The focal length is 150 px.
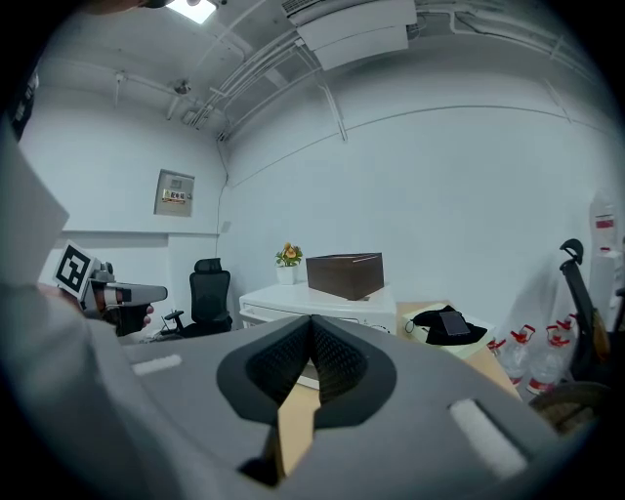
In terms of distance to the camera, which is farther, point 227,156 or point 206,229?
point 227,156

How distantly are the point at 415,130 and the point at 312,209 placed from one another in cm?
104.2

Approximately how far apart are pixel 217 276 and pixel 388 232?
170.6cm

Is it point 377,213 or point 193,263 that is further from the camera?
point 193,263

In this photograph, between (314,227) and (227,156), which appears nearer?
(314,227)

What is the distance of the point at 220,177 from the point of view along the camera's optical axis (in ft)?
6.022

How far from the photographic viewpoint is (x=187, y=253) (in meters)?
1.471

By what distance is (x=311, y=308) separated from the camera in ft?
1.020

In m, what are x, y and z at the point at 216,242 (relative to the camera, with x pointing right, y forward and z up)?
(-1.292, 1.776, 0.033)

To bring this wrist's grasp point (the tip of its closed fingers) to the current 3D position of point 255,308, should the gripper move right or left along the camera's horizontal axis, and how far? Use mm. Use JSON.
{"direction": "left", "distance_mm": 157}

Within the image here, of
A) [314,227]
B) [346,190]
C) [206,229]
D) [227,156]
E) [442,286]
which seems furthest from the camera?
[227,156]

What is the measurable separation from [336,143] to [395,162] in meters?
0.526

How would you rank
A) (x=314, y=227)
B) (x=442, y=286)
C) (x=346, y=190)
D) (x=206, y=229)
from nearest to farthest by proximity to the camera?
(x=442, y=286) < (x=346, y=190) < (x=314, y=227) < (x=206, y=229)

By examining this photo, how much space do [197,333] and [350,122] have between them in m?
2.376

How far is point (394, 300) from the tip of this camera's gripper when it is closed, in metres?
0.263

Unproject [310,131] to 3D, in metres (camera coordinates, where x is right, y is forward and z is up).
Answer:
(-0.028, 1.241, 1.115)

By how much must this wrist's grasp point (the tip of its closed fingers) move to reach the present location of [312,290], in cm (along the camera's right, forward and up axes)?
(0.4, 32.6, -8.3)

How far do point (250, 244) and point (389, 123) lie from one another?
70.32 inches

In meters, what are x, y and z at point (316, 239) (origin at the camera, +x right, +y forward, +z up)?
(0.032, 1.211, 0.045)

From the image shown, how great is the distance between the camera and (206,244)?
1669mm

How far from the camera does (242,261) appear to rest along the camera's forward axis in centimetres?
171.0

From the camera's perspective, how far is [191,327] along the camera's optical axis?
45.62 inches

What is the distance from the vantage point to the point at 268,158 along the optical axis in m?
1.506

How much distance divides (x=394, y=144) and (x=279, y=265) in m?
1.155

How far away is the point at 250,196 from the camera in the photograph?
1.642 m

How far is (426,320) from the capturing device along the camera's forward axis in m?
0.471

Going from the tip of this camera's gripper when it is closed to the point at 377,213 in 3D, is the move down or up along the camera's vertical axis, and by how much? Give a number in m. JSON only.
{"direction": "up", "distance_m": 0.276}
